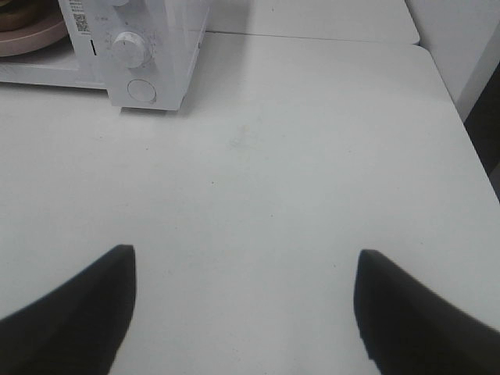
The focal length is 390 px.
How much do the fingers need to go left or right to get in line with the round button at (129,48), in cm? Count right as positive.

-12.6

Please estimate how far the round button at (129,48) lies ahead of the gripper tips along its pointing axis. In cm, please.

35.8

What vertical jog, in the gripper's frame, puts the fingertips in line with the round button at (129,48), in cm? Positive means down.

-4.6

